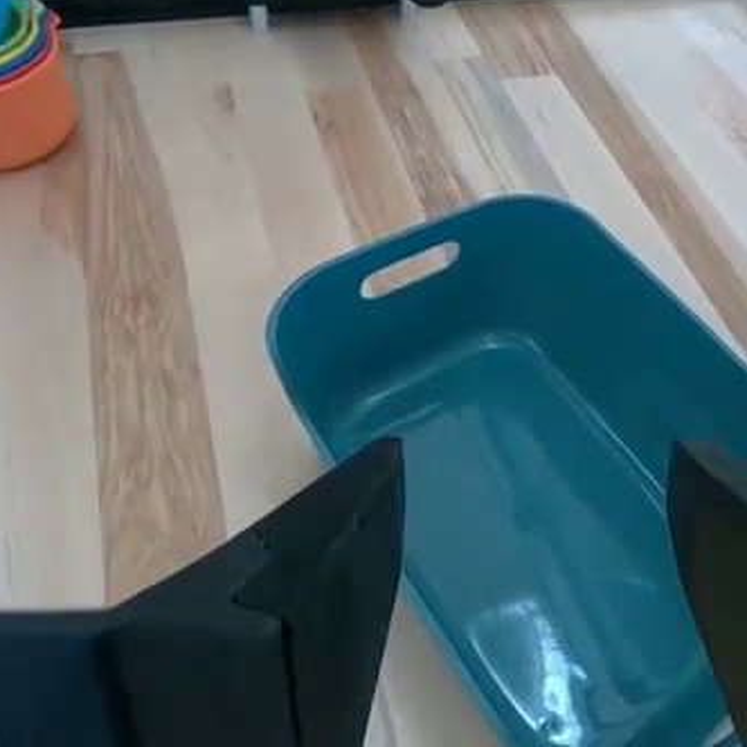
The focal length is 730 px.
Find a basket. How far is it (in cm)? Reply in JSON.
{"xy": [554, 466], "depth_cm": 32.3}
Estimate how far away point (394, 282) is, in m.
0.35
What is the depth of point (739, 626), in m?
0.08
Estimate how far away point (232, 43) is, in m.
0.49
